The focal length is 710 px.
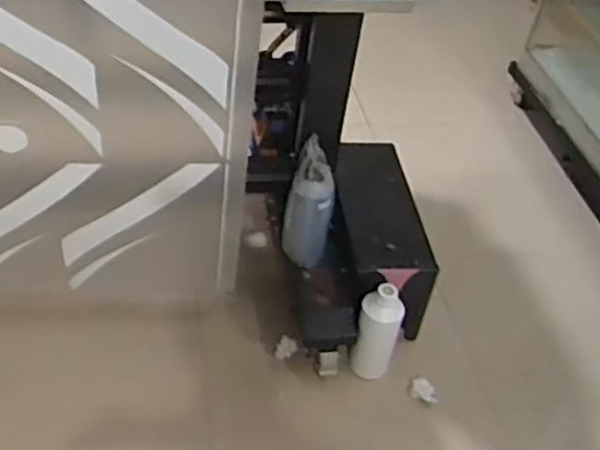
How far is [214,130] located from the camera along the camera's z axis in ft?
3.92

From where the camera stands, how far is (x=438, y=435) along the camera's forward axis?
151.1cm

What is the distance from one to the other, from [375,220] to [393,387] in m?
0.36

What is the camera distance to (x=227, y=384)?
5.141ft

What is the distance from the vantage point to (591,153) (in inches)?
84.56

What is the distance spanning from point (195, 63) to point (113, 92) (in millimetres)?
144

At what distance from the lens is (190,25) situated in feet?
3.42

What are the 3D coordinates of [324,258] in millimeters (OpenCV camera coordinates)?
(49, 72, 1591)

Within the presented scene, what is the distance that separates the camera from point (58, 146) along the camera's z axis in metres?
1.18

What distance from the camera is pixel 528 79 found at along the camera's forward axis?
2.42m

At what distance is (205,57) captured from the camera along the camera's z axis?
3.578 feet

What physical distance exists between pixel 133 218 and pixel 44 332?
15.37 inches

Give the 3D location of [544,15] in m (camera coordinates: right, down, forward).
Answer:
(0.812, -0.706, 2.423)

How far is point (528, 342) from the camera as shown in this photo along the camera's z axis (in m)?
1.77

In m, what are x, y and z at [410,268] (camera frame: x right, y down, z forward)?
(0.233, 0.091, 1.551)

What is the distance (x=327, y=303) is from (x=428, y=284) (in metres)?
0.23
